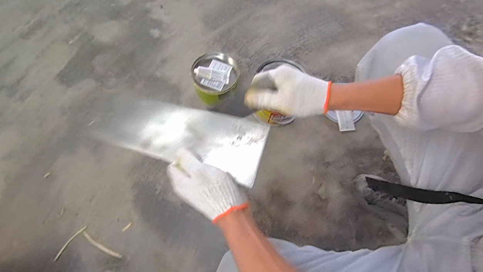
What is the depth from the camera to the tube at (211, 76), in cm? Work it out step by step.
Opposite edges: (193, 70), (229, 78)
True size across the view ≈ 11.4 cm
Size in pixels = √((229 - 193)² + (78 - 70)²) = 37 px
Focal length ≈ 220 px
Depth = focal length · true size / size in pixels = 220 · 11.4 / 37 = 67.8 cm
